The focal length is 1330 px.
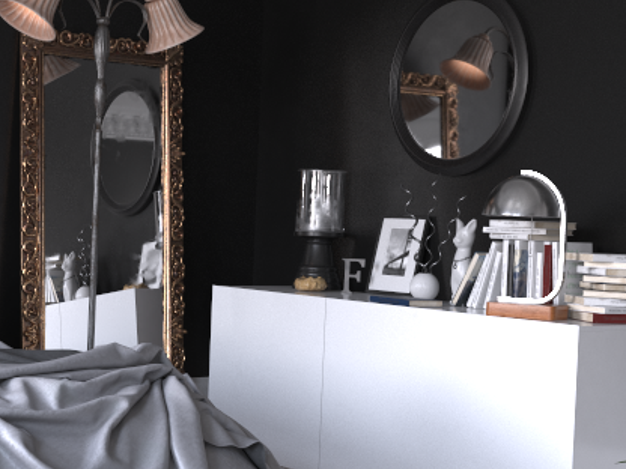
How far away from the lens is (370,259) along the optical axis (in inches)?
275

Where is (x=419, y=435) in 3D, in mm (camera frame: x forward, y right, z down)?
(5736, 446, 854)

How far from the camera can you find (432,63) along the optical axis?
21.8 feet

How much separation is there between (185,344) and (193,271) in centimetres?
42

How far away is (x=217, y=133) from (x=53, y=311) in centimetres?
149

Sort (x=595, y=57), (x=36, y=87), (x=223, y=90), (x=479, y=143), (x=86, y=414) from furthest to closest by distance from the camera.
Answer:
(x=223, y=90) → (x=36, y=87) → (x=479, y=143) → (x=595, y=57) → (x=86, y=414)

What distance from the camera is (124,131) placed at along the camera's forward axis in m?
7.13

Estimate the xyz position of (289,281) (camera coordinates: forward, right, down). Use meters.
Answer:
(7.52, -0.13, 0.27)

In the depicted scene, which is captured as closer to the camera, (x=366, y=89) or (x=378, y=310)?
(x=378, y=310)

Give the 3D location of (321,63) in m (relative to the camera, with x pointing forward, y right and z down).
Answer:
(7.35, 0.04, -0.93)

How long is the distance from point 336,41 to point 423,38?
71 cm

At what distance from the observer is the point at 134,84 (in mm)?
7187

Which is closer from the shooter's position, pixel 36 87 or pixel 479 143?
pixel 479 143

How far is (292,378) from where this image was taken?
642 centimetres

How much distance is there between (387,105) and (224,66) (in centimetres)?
115

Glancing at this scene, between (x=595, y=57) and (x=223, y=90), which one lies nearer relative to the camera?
(x=595, y=57)

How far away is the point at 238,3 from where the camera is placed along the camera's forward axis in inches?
302

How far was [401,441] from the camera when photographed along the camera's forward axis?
19.1 feet

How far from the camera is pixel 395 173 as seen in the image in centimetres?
687

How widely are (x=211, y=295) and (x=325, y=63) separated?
146 centimetres

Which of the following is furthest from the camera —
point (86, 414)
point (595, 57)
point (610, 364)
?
point (595, 57)

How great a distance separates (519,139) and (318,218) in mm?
1203

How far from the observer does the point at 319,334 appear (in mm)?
6267
